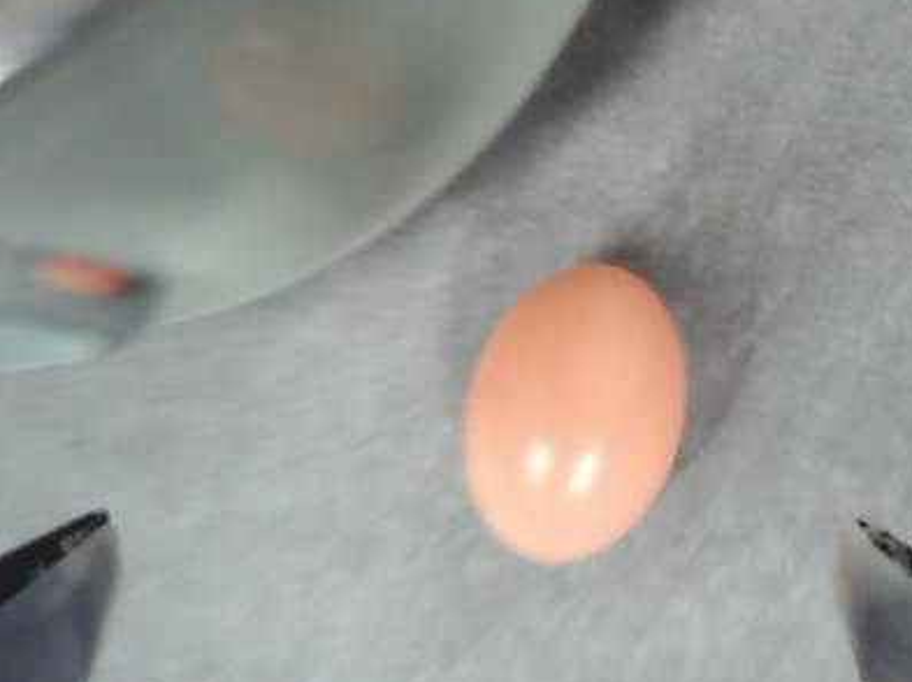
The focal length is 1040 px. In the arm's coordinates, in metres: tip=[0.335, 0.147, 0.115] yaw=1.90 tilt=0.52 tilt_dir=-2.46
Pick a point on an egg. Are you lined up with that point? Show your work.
Egg: pixel (576, 411)
Spot straight below the gripper: (561, 514)
Offset right in the image ≈ 0.002 m
Offset up in the image ≈ 0.019 m
Image right, in the arm's axes = (cos(yaw), sin(yaw)) = (cos(1.90), sin(1.90)) = (-0.323, 0.946)
Image up, in the arm's axes = (-sin(yaw), cos(yaw)) = (-0.946, -0.323)
Move = offset right × image right + offset up × image up = 0.002 × (-0.323, 0.946) + 0.019 × (-0.946, -0.323) = (-0.019, -0.004) m
Goal = tip + move = (0.335, 0.147) + (-0.019, -0.004) = (0.316, 0.143) m
Length of the move = √((-0.019)² + (-0.004)²) = 0.019 m
Lined up (within 0.02 m)? 0.019 < 0.02, so yes
